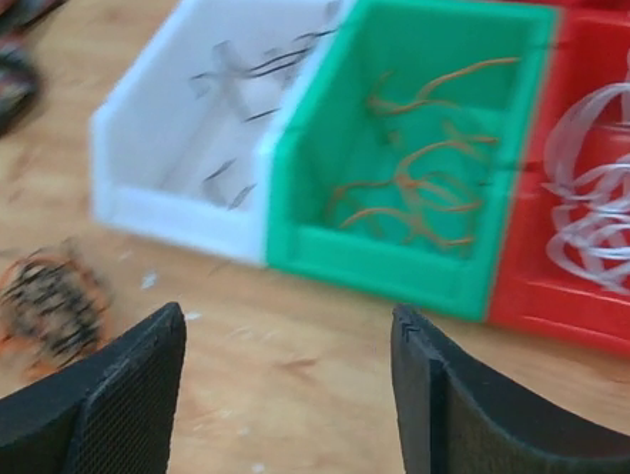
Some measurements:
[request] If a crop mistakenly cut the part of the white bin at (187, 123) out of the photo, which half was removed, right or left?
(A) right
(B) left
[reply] (B) left
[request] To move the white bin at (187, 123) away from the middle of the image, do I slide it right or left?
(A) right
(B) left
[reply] (B) left
